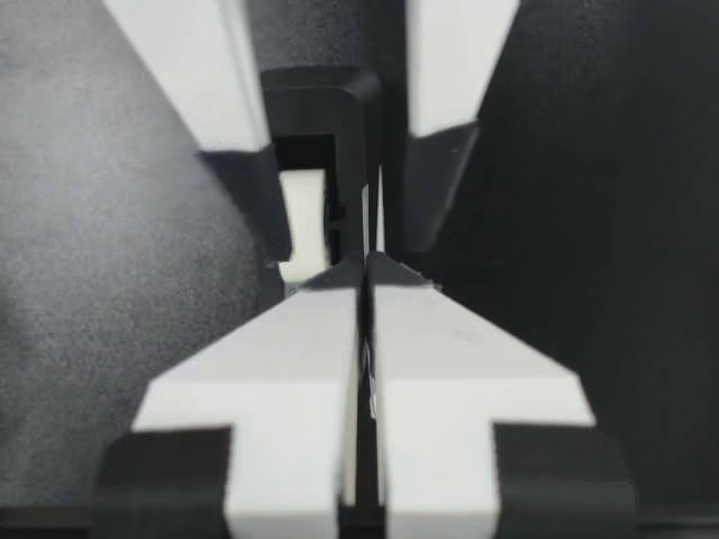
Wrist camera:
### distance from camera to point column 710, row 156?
34.2 centimeters

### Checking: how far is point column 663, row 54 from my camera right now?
33.7 centimeters

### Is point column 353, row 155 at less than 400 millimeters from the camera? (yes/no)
yes

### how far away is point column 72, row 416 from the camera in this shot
38.5 centimeters

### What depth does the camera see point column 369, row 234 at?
32.7 centimeters

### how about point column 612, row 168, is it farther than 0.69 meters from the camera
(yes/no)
no

